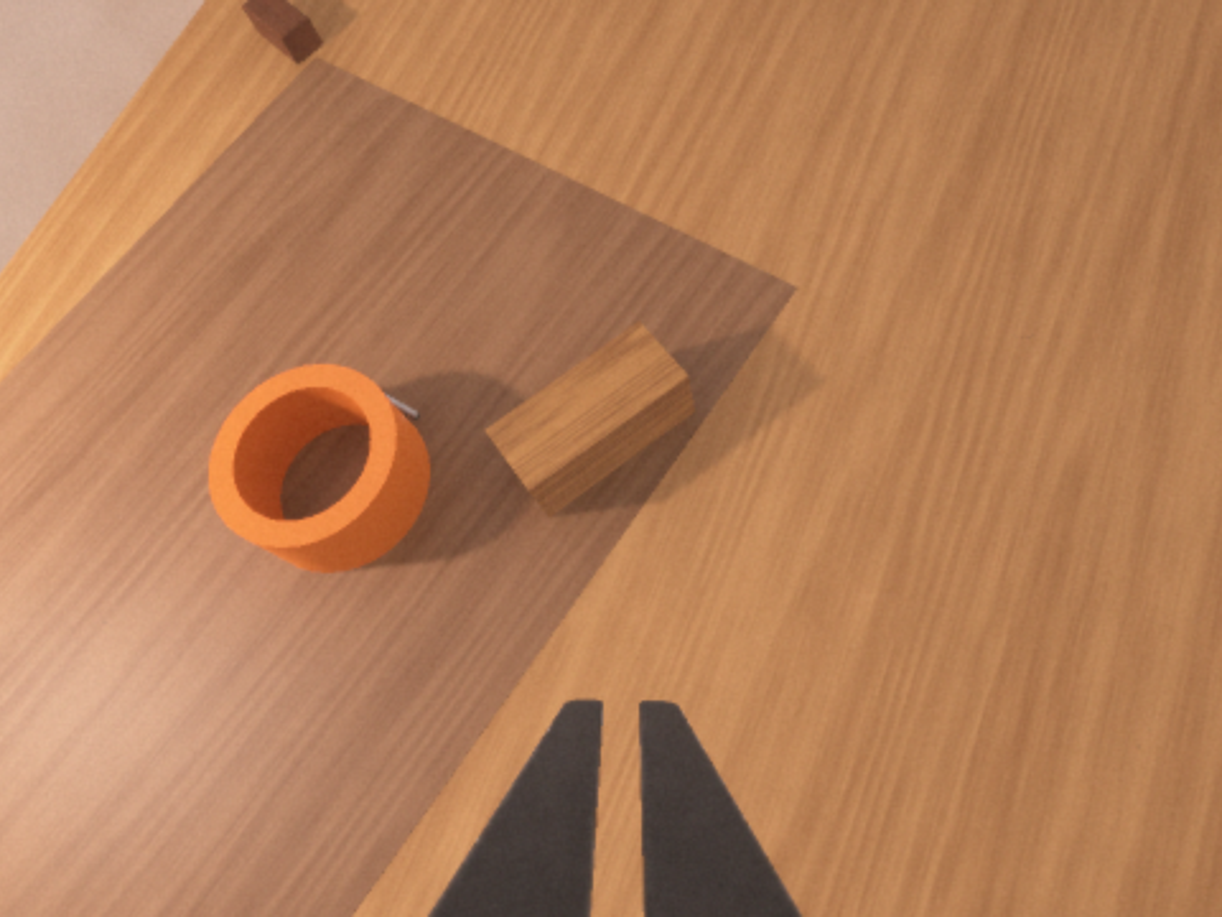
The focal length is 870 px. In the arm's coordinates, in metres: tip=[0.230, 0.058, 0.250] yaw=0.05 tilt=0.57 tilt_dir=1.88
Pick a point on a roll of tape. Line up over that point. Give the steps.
Roll of tape: at (276, 444)
Spot straight below the gripper: (718, 782)
Offset right in the picture ≈ -0.244 m
Offset up in the picture ≈ 0.174 m
Picture right, in the arm's axes = (cos(yaw), sin(yaw)) = (cos(0.05), sin(0.05)) = (0.999, 0.050)
Picture up, in the arm's axes = (-sin(yaw), cos(yaw)) = (-0.050, 0.999)
Move = offset right × picture right + offset up × picture up = -0.244 × (0.999, 0.050) + 0.174 × (-0.050, 0.999) = (-0.252, 0.162) m
New position = tip + move = (0.230, 0.058) + (-0.252, 0.162) = (-0.022, 0.220) m
Length of the move = √((-0.252)² + 0.162²) = 0.300 m
Lined up to begin with (within 0.02 m)? 0.300 ≥ 0.02, so no
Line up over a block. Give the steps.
Block: at (594, 419)
Spot straight below the gripper: (718, 782)
Offset right in the picture ≈ -0.058 m
Offset up in the picture ≈ 0.170 m
Picture right, in the arm's axes = (cos(yaw), sin(yaw)) = (cos(0.05), sin(0.05)) = (0.999, 0.050)
Picture up, in the arm's axes = (-sin(yaw), cos(yaw)) = (-0.050, 0.999)
Move = offset right × picture right + offset up × picture up = -0.058 × (0.999, 0.050) + 0.170 × (-0.050, 0.999) = (-0.066, 0.167) m
New position = tip + move = (0.230, 0.058) + (-0.066, 0.167) = (0.164, 0.225) m
Length of the move = √((-0.066)² + 0.167²) = 0.180 m
Lined up to begin with (within 0.02 m)? 0.180 ≥ 0.02, so no
